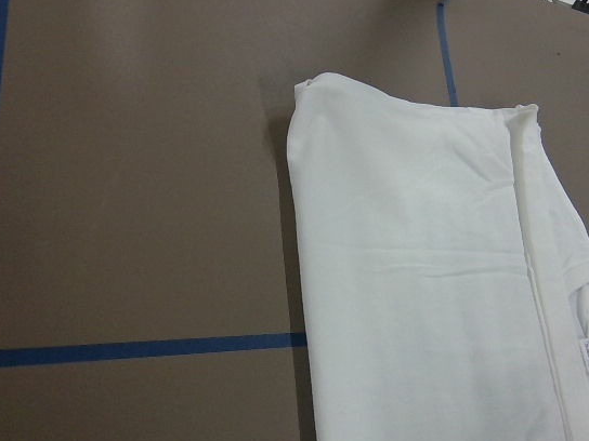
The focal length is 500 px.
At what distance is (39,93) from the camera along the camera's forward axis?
1.130 ft

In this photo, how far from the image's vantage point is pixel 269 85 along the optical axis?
422 mm

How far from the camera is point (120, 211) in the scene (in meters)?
0.345

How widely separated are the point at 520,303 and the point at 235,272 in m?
0.275

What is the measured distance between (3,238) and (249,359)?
0.174 meters

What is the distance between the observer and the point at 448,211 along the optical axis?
46.2 centimetres

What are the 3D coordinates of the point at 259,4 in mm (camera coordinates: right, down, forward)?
(-31, -189, 440)

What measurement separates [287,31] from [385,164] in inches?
5.77

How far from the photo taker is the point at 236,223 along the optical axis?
37.6 cm

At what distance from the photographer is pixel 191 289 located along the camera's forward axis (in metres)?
0.349

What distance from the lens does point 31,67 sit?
0.347 metres

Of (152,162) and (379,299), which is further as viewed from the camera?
(379,299)

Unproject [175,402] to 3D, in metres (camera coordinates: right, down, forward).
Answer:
(-0.076, 0.117, 0.326)

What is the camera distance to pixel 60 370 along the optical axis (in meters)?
0.305

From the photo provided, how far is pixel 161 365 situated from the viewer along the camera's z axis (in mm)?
328

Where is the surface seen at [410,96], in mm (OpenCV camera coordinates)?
(113, -121, 485)

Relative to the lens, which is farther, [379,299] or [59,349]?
[379,299]

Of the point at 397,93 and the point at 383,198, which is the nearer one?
the point at 383,198

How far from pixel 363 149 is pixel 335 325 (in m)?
0.157

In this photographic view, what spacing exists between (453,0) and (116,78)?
380 millimetres

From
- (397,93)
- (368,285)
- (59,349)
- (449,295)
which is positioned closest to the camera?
(59,349)

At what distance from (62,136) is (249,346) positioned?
0.626ft

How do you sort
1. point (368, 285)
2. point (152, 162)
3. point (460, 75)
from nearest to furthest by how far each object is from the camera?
point (152, 162), point (368, 285), point (460, 75)
